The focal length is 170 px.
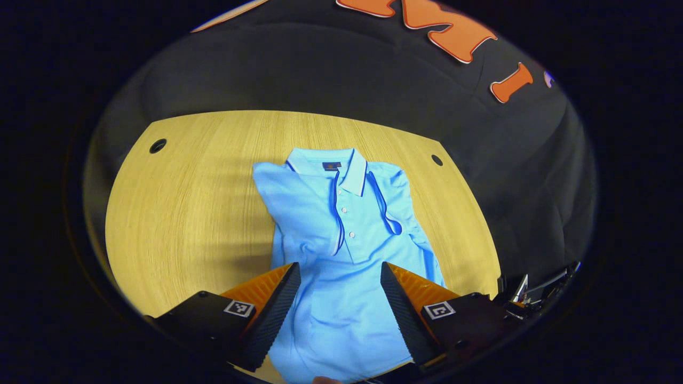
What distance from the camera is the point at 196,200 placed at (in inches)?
8.29

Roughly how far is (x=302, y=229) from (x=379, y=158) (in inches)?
10.96

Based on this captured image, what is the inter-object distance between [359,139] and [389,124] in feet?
0.502

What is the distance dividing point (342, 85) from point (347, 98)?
0.165ft

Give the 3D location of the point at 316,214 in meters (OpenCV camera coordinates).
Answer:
(-0.040, 0.032, 0.266)

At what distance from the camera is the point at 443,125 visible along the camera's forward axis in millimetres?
484

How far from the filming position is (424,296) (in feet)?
0.270

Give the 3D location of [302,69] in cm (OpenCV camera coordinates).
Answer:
(-8.4, -31.4, 26.4)

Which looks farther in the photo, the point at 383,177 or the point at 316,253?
the point at 383,177

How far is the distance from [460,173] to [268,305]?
2.312 feet

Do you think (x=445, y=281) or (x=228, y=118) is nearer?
(x=445, y=281)

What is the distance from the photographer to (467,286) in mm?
278

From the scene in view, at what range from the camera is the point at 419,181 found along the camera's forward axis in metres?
0.413

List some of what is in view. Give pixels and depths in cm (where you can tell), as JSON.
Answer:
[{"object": "table", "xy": [186, 214]}, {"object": "shirt", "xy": [341, 234], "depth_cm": 26.1}]

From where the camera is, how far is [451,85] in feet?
0.976

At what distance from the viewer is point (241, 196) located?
0.810ft

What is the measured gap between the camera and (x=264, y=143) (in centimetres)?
32.1

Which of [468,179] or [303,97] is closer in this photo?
[303,97]
